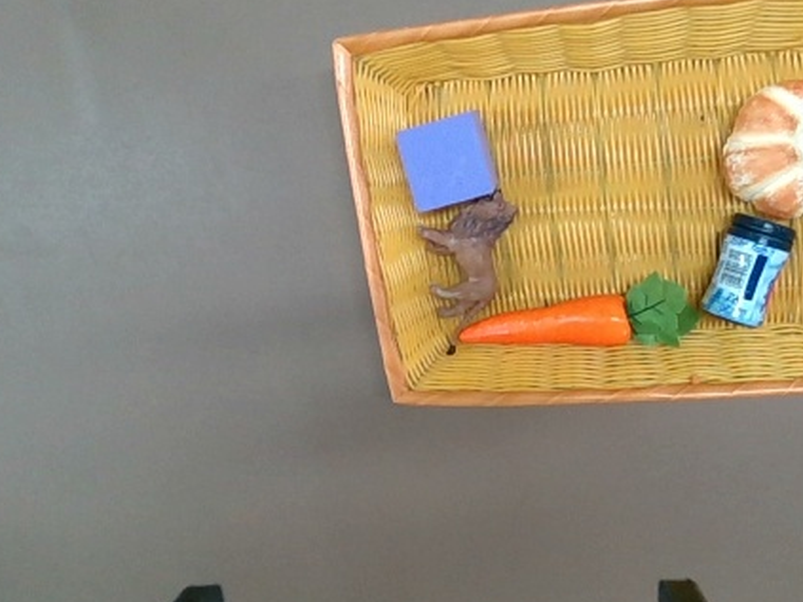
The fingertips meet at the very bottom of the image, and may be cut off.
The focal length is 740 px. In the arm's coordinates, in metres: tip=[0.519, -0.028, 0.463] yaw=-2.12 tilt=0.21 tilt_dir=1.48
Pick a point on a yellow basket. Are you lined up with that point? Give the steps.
Yellow basket: pixel (367, 207)
Spot straight below the gripper: (579, 283)
Gap right in the picture: about -0.155 m
Gap up in the picture: about 0.066 m
Picture right, in the arm's axes = (cos(yaw), sin(yaw)) = (cos(-2.12), sin(-2.12)) = (-0.522, -0.853)
Picture up, in the arm's axes = (-sin(yaw), cos(yaw)) = (0.853, -0.522)
Move = gap right * picture right + gap up * picture up = -0.155 * (-0.522, -0.853) + 0.066 * (0.853, -0.522) = (0.137, 0.098) m
Goal = tip + move = (0.519, -0.028) + (0.137, 0.098) = (0.656, 0.070) m
Distance to move = sqrt(0.137^2 + 0.098^2) = 0.168 m
Lined up (within 0.02 m)? 0.168 >= 0.02, so no
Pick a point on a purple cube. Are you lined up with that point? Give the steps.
Purple cube: pixel (447, 160)
Spot straight below the gripper: (579, 283)
Gap right in the picture: about -0.093 m
Gap up in the picture: about 0.100 m
Picture right, in the arm's axes = (cos(yaw), sin(yaw)) = (cos(-2.12), sin(-2.12)) = (-0.522, -0.853)
Picture up, in the arm's axes = (-sin(yaw), cos(yaw)) = (0.853, -0.522)
Move = gap right * picture right + gap up * picture up = -0.093 * (-0.522, -0.853) + 0.100 * (0.853, -0.522) = (0.134, 0.027) m
Goal = tip + move = (0.519, -0.028) + (0.134, 0.027) = (0.653, -0.001) m
Distance to move = sqrt(0.134^2 + 0.027^2) = 0.137 m
Lined up (within 0.02 m)? 0.137 >= 0.02, so no
